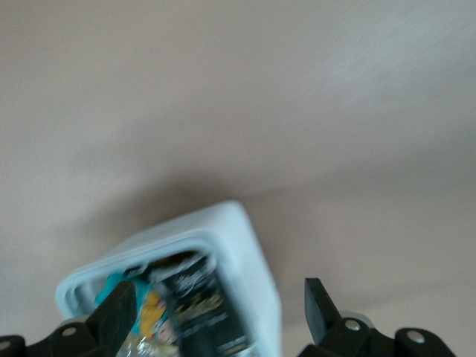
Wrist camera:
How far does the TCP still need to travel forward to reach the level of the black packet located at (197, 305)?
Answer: Around 1.2 in forward.
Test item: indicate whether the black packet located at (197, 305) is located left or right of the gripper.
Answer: My answer: left.
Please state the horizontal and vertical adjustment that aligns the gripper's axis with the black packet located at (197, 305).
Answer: It's 0.7 in left and 1.2 in down in the gripper's frame.
